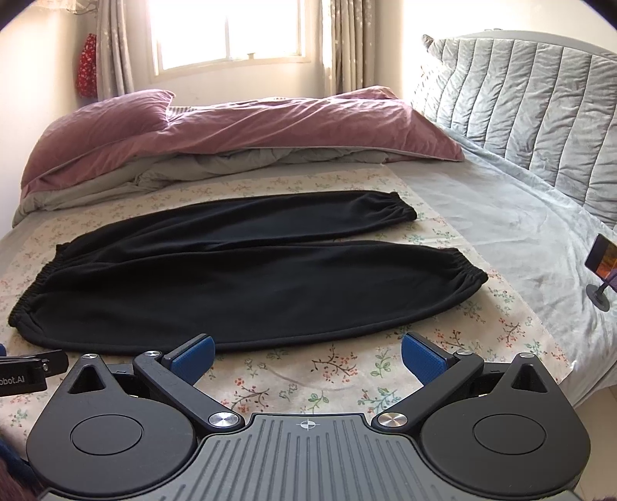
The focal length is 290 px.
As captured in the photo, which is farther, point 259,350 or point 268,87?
point 268,87

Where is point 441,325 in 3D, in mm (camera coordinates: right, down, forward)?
(180, 81, 362)

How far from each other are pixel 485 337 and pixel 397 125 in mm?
804

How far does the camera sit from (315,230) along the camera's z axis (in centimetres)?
55.8

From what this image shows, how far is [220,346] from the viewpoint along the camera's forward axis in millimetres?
332

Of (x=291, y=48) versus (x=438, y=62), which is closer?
(x=438, y=62)

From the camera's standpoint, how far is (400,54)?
1.749 meters

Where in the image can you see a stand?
(599, 299)

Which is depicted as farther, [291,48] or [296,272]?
[291,48]

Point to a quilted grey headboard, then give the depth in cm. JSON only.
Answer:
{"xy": [531, 108], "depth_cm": 70.0}

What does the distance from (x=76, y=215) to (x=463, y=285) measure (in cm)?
103.5

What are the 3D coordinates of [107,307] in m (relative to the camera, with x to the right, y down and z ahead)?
(-0.330, 0.066, 0.379)

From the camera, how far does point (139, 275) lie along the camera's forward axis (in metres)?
0.429

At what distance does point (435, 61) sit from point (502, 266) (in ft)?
4.791

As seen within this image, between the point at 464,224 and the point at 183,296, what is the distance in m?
0.589

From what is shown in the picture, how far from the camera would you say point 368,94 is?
48.48 inches

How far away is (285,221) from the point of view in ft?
1.918

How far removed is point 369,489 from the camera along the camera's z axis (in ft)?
0.124

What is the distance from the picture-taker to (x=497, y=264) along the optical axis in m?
0.465
